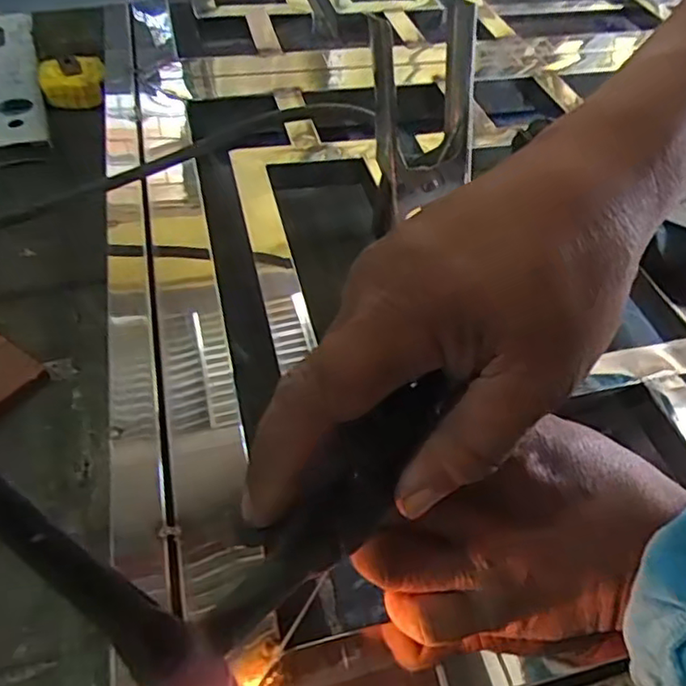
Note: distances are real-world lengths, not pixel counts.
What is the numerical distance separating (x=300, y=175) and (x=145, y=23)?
271mm

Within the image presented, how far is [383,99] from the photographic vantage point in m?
0.352

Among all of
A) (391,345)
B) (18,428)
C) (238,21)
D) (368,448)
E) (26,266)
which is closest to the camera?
(391,345)

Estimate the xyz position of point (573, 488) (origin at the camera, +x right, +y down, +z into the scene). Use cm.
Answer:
(8.8, 5.5, 23.5)

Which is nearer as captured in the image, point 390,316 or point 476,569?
point 390,316

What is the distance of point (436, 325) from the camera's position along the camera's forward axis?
0.568 ft

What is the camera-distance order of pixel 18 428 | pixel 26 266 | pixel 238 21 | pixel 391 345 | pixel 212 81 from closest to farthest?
pixel 391 345 → pixel 18 428 → pixel 26 266 → pixel 212 81 → pixel 238 21

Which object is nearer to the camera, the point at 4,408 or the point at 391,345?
the point at 391,345

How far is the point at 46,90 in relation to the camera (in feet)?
1.928

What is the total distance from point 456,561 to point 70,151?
0.491 meters

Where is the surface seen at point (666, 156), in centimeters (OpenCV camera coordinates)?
(9.8, -5.6, 18.7)

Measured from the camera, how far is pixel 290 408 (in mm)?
171

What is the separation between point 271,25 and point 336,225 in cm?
28.4

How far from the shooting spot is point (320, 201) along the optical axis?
1.671 ft

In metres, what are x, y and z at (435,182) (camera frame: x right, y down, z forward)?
(0.056, -0.098, 0.375)

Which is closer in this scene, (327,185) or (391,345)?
(391,345)

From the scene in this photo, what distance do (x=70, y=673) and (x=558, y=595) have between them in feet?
0.732

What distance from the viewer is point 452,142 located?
375 mm

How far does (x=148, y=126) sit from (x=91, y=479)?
303mm

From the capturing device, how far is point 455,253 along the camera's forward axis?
0.178 m

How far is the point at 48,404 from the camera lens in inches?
15.06

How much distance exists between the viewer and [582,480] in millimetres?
236

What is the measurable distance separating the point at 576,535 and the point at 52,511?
0.880 ft
